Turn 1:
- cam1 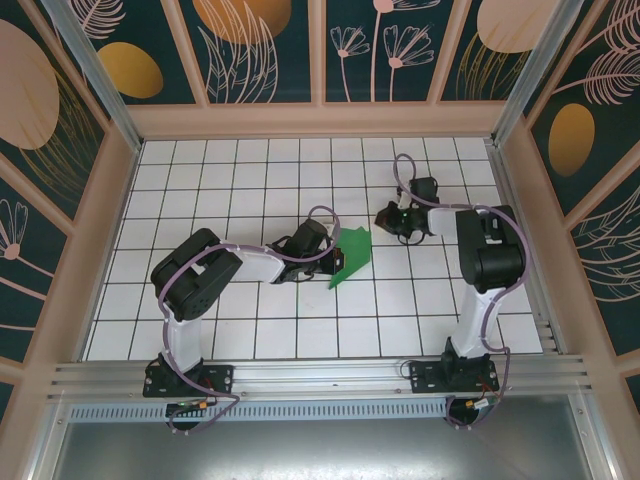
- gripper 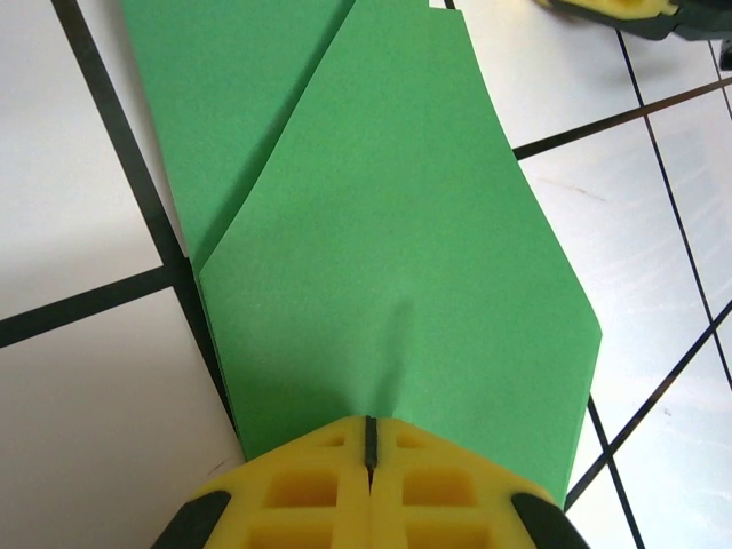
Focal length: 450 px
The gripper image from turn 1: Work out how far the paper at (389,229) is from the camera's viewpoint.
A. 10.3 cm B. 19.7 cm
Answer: A
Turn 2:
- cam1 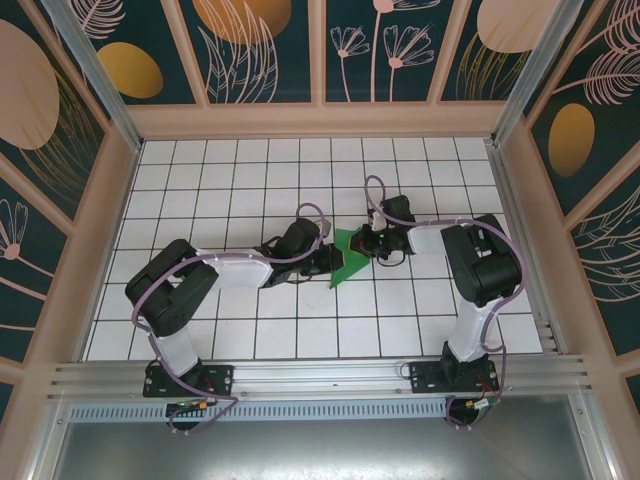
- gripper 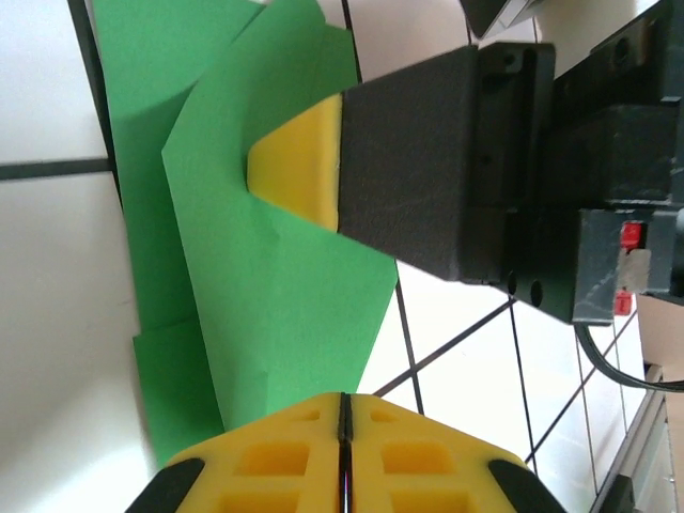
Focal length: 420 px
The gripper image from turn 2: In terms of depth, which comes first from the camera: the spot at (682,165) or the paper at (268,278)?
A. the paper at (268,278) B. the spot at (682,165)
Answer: B
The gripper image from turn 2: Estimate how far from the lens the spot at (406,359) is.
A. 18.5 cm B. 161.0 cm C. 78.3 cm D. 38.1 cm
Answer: A
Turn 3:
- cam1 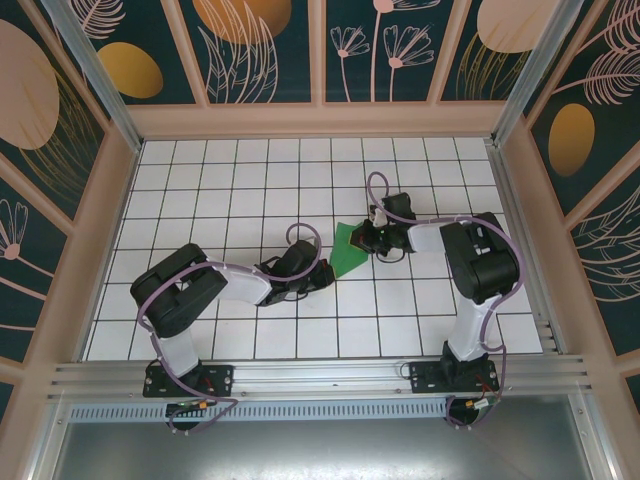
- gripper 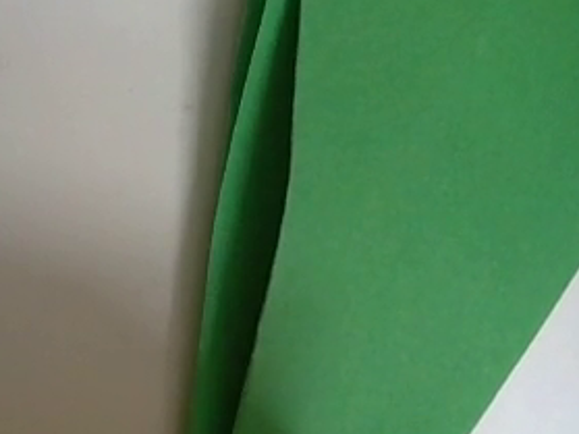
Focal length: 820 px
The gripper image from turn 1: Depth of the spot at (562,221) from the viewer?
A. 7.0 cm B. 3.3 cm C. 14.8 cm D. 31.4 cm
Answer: C
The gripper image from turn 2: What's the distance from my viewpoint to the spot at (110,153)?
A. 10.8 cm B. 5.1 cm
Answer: A
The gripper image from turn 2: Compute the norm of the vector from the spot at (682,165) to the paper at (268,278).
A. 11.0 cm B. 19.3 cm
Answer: A
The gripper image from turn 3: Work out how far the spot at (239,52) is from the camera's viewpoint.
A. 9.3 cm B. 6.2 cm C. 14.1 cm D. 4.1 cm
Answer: A
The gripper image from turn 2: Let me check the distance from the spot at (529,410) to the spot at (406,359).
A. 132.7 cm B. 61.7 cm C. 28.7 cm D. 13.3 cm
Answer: D
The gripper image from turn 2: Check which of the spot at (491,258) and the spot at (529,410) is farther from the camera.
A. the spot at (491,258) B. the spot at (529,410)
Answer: B
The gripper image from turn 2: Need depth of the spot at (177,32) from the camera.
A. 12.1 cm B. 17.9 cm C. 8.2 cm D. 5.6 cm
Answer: A
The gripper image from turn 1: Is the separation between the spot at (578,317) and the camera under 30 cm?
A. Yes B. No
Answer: A
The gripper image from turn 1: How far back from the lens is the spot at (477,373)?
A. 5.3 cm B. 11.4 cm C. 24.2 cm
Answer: B
